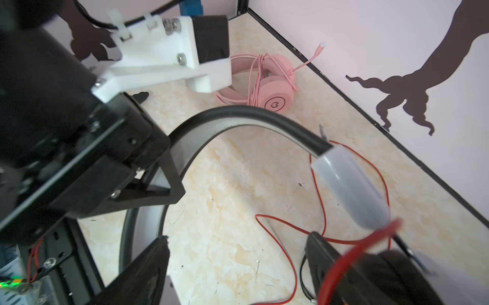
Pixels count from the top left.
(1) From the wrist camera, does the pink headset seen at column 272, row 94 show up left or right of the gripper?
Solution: Going by the photo, right.
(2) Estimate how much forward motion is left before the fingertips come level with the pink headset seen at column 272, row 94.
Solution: Roughly 33.3 centimetres ahead of the tips.
